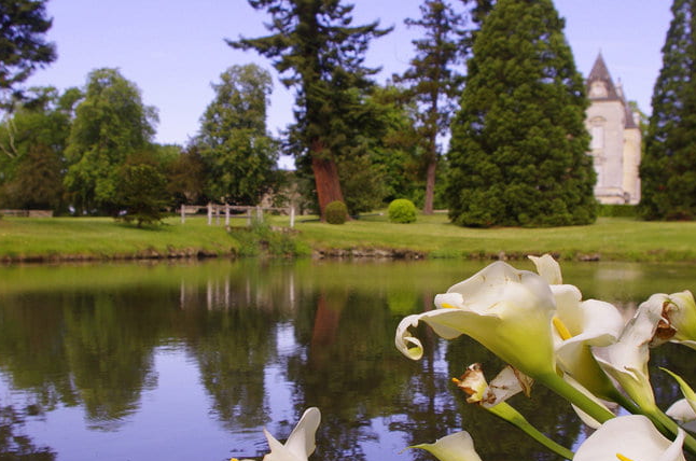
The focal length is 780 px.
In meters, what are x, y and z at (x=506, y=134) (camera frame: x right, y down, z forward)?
(5.52, -3.33, 27.61)

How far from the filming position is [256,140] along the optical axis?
39.5m

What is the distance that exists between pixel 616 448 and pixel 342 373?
3.60 m

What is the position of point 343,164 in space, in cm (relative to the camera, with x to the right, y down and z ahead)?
(-23, -305, 3674)

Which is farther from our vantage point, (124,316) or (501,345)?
(124,316)

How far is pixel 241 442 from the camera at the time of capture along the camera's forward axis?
282 centimetres

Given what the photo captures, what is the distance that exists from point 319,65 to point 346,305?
20.1m

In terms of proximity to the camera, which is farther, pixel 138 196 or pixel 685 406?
pixel 138 196

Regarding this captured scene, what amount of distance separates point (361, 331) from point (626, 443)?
5.30 meters

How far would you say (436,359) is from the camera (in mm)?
4865

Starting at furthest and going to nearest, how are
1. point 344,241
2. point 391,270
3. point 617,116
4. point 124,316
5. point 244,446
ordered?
point 617,116 → point 344,241 → point 391,270 → point 124,316 → point 244,446

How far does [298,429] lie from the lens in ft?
2.32

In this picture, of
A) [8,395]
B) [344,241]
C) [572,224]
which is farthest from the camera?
[572,224]

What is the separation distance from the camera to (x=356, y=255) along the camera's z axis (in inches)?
804

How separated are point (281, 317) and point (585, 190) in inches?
896

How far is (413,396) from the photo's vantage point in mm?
3614

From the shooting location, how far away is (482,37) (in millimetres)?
28668

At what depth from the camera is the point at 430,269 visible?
1493 cm

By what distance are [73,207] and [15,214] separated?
9774 millimetres

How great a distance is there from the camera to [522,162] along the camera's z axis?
27.3m

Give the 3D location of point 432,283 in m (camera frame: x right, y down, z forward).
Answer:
(1.17, 0.75, 10.89)

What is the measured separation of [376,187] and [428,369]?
3651 centimetres

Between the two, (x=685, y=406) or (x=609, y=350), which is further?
(x=685, y=406)
